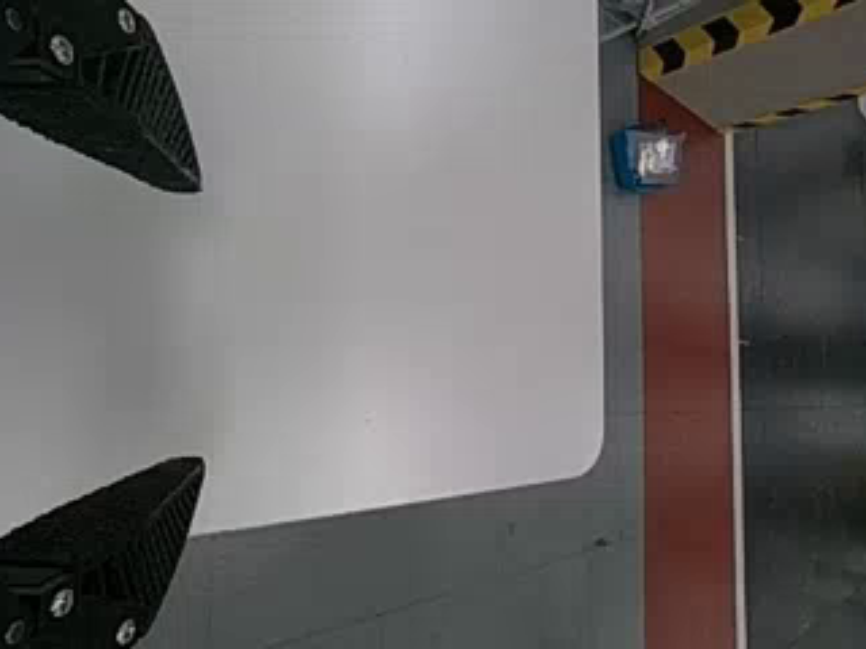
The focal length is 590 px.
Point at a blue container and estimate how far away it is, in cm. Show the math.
Pixel: (629, 160)
Edges: (648, 128), (648, 187)
Span in pixels = 187 − 128 = 59 px
Actual span ≈ 20.3 cm
Distance = focal length × actual span ÷ span in pixels = 590 × 20.3 ÷ 59 = 203.0 cm
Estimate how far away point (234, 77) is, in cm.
28.5
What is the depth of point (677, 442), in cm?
230.0
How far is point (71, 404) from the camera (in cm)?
23.1
